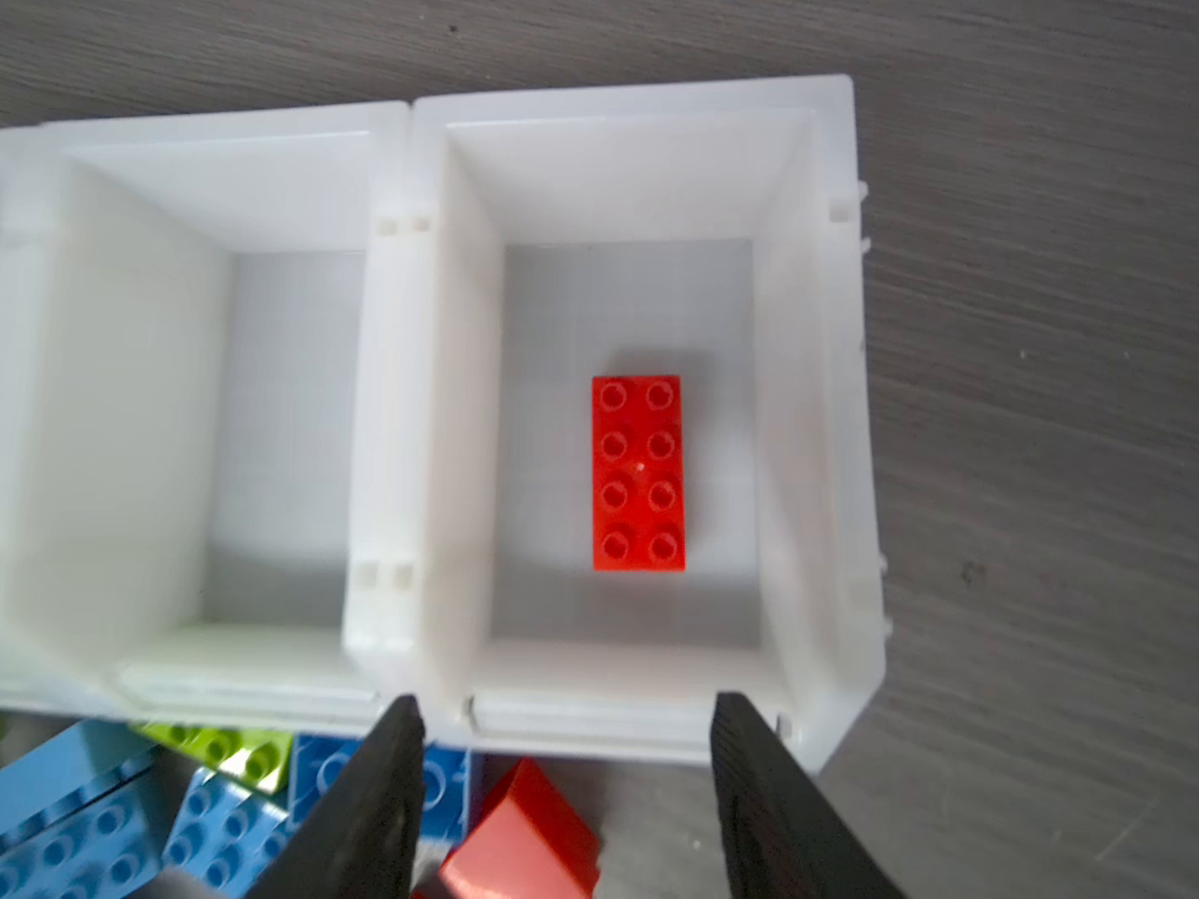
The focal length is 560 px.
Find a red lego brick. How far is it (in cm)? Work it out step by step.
Location: (639, 472)
Edge pixels: (593, 474), (683, 473)
Apparent size = √((683 - 593)² + (474 - 473)²) = 90 px
Physical size ≈ 3.1 cm
Distance = focal length × physical size / apparent size = 560 × 3.1 / 90 = 19.3 cm
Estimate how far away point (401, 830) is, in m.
0.065
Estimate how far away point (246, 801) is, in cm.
19.9
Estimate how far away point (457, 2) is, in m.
0.257
